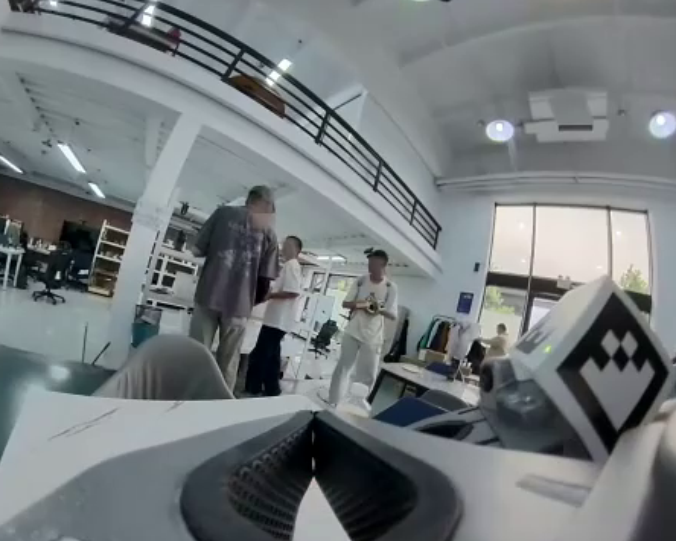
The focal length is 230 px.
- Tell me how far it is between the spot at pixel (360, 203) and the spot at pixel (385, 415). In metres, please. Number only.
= 2.9
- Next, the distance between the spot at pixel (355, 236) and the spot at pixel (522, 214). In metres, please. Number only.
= 4.0
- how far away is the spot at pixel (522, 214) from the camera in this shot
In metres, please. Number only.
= 4.6
